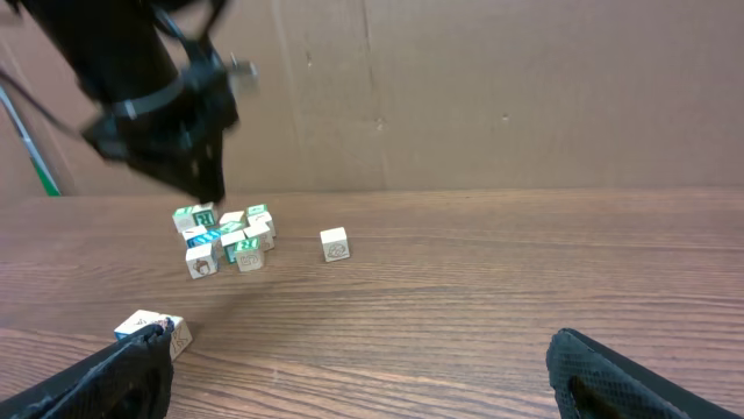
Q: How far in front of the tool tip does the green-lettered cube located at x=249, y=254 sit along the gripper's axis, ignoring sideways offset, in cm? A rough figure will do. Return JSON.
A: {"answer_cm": 33}
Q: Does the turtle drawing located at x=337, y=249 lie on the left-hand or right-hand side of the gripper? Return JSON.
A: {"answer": "left"}
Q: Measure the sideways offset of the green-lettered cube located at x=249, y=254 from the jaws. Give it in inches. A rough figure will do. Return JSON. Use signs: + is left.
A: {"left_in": 6}
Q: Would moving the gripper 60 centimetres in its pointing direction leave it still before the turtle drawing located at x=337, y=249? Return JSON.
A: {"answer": false}
